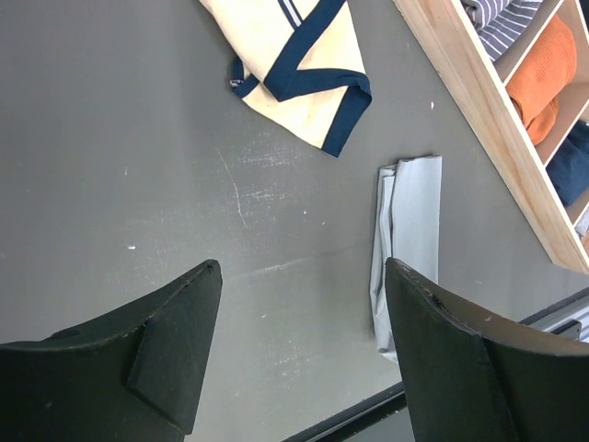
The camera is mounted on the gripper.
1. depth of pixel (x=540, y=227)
438 mm.
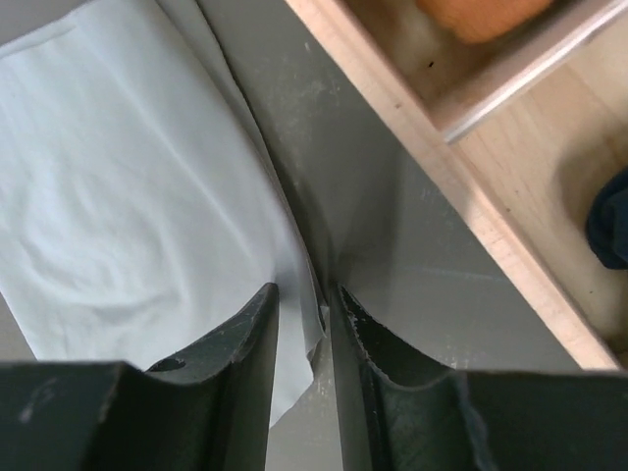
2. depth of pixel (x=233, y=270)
158 mm.
